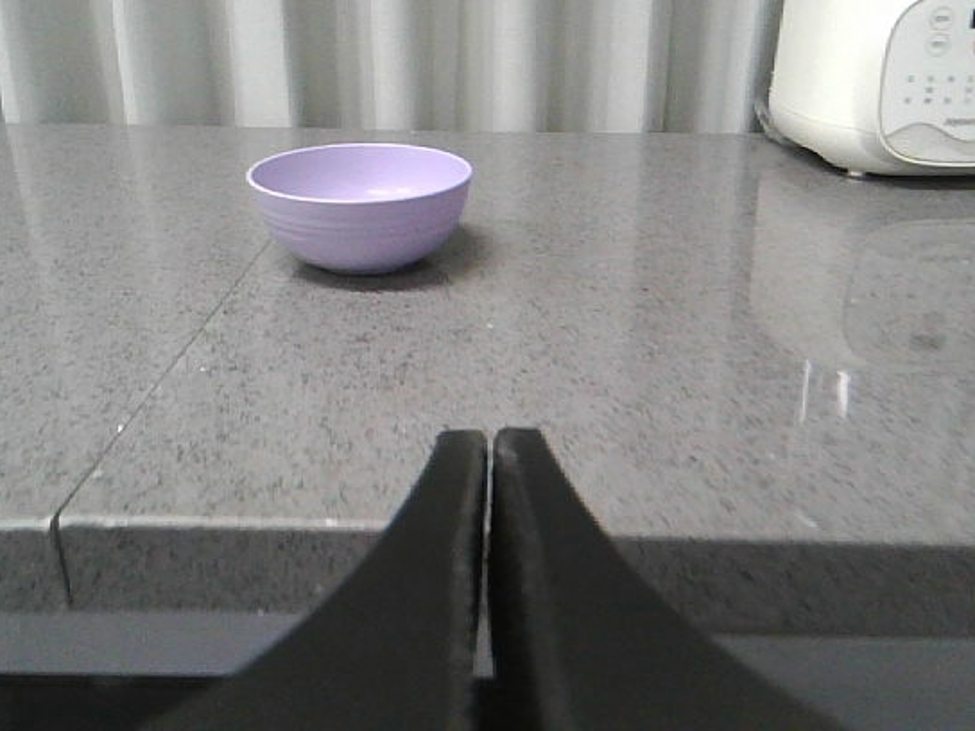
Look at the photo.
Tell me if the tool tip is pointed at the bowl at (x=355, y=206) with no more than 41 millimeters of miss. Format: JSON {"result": false}
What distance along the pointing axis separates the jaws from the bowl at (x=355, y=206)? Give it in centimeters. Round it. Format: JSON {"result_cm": 35}
